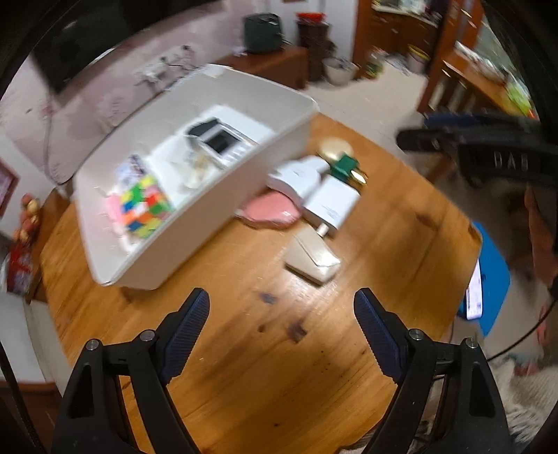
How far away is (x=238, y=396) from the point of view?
7.12 inches

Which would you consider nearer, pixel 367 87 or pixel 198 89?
pixel 198 89

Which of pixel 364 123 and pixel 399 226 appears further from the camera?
pixel 364 123

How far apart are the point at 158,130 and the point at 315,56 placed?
1.460 meters

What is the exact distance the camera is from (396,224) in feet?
0.799

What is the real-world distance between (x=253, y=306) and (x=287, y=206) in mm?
117

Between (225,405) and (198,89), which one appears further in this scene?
(198,89)

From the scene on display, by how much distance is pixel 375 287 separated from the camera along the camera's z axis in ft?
0.713

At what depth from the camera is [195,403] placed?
0.176m

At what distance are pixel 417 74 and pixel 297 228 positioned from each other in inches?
107.83

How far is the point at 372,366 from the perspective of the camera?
0.185 metres

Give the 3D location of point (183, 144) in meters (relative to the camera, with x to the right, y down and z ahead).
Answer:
(-0.165, -0.154, 0.320)

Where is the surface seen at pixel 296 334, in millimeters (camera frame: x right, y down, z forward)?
(17, 105, 206)

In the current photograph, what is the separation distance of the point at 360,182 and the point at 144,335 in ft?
0.817

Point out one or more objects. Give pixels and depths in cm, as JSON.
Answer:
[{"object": "beige pouch", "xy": [312, 258], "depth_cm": 21.2}, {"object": "bin", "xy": [209, 210], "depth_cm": 20.3}]

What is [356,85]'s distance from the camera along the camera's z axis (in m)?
1.381

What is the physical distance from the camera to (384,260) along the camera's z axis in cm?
22.8

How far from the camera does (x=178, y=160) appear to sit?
30.6 centimetres
